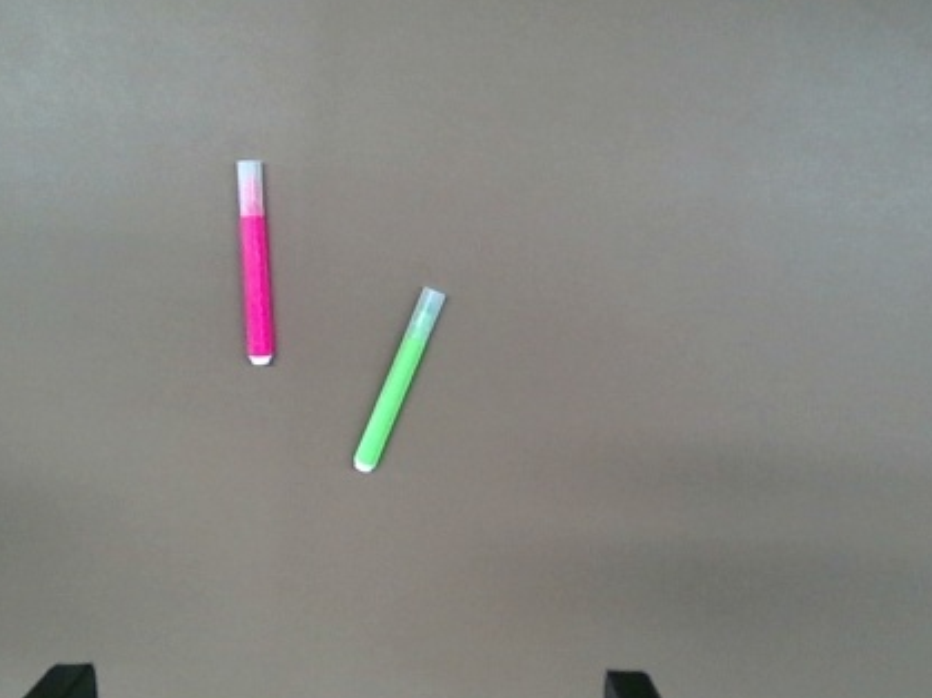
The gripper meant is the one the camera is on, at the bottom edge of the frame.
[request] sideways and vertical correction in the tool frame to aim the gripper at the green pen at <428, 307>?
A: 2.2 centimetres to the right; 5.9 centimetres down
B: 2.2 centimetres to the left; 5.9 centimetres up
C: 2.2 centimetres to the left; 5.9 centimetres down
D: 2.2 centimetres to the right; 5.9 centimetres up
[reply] D: 2.2 centimetres to the right; 5.9 centimetres up
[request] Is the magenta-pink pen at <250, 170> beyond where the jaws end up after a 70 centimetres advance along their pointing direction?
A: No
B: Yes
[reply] A: No
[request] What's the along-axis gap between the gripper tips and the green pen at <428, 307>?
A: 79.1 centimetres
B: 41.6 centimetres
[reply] B: 41.6 centimetres
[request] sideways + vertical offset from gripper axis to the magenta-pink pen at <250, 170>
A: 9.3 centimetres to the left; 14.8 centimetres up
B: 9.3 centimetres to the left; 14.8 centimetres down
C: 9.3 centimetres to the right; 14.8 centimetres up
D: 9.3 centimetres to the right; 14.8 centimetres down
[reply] A: 9.3 centimetres to the left; 14.8 centimetres up
